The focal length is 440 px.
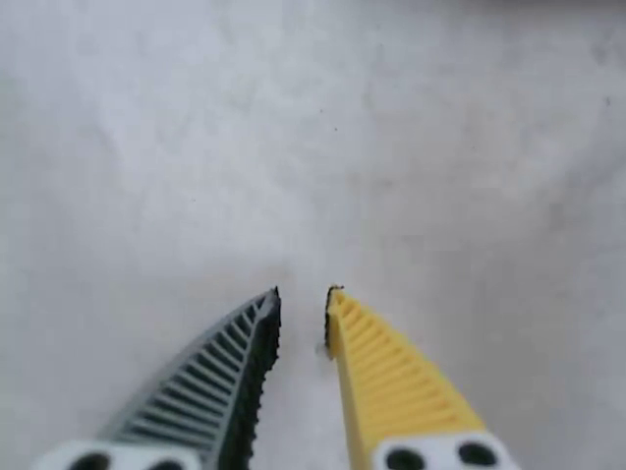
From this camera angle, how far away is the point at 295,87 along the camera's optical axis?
15.2 centimetres

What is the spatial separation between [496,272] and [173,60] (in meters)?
0.130

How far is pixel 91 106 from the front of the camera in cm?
15.4

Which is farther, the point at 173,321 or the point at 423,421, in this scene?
the point at 173,321

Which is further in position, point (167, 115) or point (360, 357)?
point (167, 115)

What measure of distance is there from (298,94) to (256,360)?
0.091 m

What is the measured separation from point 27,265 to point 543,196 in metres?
0.171

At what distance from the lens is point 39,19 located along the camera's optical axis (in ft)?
0.521

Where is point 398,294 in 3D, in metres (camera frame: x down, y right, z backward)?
(0.019, 0.027, -0.142)

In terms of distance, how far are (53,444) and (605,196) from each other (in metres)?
0.193

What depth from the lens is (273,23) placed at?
0.511ft

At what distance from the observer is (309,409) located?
13.8 centimetres

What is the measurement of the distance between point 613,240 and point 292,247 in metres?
0.103

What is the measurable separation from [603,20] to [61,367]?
215 millimetres

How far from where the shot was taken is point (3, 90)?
0.510ft

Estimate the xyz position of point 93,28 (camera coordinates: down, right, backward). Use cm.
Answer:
(-7.3, -7.7, -15.8)

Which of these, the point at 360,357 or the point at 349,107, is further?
the point at 349,107

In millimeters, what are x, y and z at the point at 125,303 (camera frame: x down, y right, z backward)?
(22, -61, -144)

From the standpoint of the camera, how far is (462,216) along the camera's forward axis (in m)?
0.145

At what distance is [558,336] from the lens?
138 millimetres

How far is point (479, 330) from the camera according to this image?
0.457 feet
